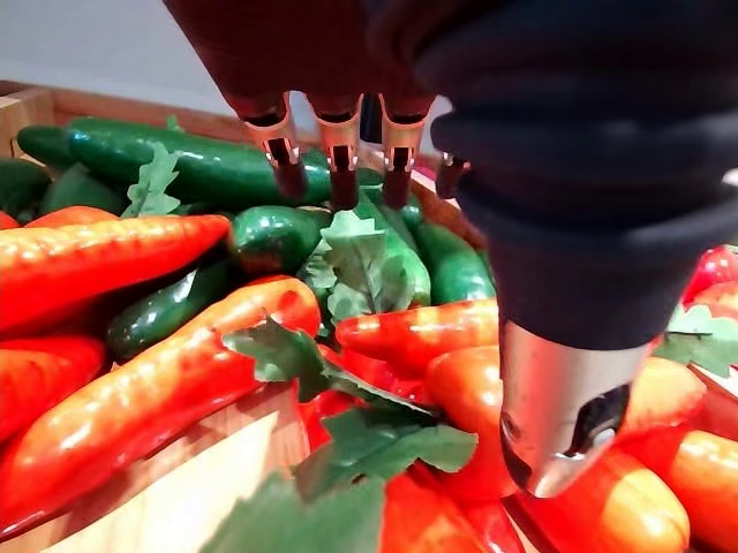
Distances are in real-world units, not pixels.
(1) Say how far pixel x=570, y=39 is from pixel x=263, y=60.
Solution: 6.4 cm
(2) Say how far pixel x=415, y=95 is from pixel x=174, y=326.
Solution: 14.7 cm
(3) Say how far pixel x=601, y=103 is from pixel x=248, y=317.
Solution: 15.0 cm
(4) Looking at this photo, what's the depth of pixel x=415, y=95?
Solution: 9.1 cm
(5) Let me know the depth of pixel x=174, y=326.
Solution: 16.5 cm
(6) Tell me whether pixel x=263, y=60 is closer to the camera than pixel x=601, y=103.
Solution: no
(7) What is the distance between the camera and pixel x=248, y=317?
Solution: 16.0 cm
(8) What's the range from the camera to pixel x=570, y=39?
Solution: 4.2 cm
